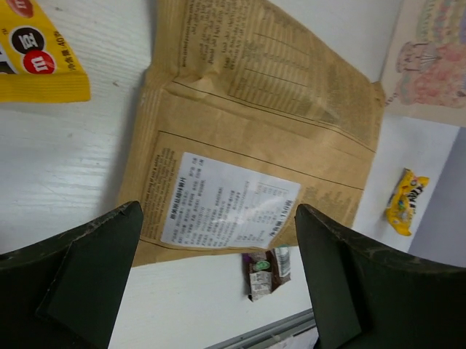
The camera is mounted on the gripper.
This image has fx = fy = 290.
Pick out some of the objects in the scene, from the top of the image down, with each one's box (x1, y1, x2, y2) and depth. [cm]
- yellow snack packet: [0, 0, 90, 103], 13.3 cm
- brown paper package: [119, 0, 384, 265], 18.5 cm
- beige printed paper bag: [382, 0, 466, 127], 34.9 cm
- yellow snack packet: [386, 169, 429, 236], 51.7 cm
- small dark brown packet: [242, 246, 291, 302], 32.1 cm

